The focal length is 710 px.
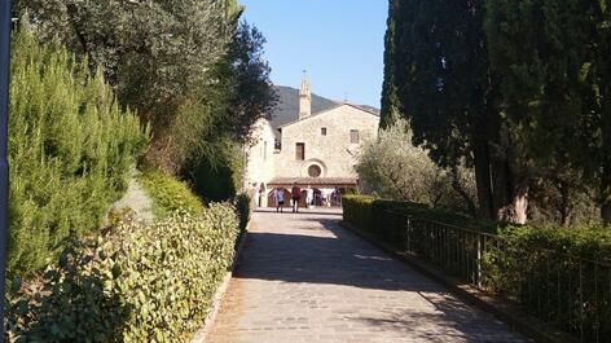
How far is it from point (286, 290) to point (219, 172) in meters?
8.26

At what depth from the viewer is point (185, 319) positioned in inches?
282

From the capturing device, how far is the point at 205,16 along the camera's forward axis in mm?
10996

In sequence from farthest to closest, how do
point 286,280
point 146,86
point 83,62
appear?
1. point 286,280
2. point 146,86
3. point 83,62

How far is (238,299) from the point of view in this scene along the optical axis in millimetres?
11227

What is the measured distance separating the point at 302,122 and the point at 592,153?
5884 cm

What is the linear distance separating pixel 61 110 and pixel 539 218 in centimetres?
1440

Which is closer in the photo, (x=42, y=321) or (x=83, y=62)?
(x=42, y=321)

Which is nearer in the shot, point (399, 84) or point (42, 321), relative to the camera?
point (42, 321)

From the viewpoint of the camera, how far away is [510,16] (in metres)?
11.0

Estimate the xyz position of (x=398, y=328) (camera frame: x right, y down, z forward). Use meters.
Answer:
(1.12, 1.89, 8.62)

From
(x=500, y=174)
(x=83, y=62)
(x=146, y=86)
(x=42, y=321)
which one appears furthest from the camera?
(x=500, y=174)

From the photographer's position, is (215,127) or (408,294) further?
(215,127)

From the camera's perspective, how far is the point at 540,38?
10.7m

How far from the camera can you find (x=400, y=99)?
17.9 meters

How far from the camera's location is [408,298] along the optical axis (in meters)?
11.1

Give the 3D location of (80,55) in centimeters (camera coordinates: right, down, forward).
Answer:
(-324, -168, 1030)

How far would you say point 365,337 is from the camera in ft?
26.3

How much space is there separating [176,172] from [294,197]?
1269 inches

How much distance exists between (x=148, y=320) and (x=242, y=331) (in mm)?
3533

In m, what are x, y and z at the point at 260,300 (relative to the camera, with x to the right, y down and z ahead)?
(-0.68, 1.99, 11.01)

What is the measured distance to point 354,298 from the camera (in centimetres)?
1100

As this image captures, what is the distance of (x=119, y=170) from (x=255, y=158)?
5114 centimetres
